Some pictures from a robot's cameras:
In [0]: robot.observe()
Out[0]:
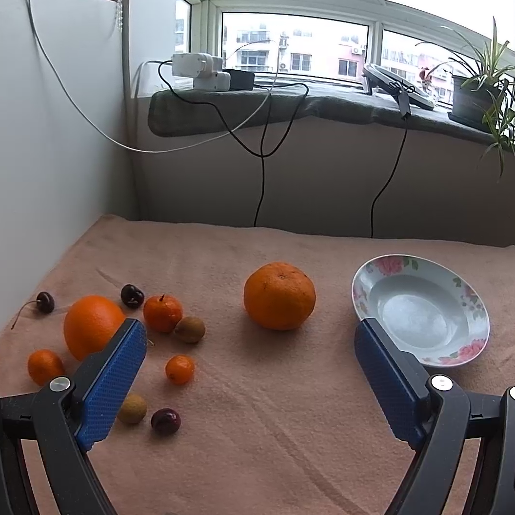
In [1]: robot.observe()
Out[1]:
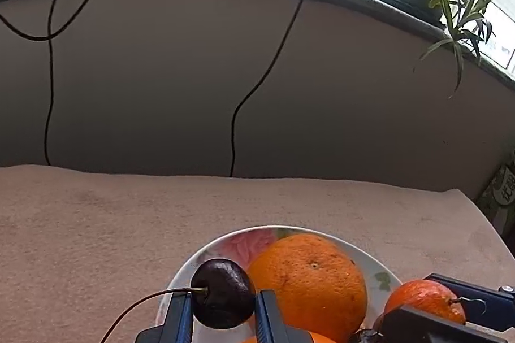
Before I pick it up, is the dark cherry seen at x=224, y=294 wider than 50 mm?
no

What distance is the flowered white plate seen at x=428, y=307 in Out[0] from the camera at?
I'd say 318 mm.

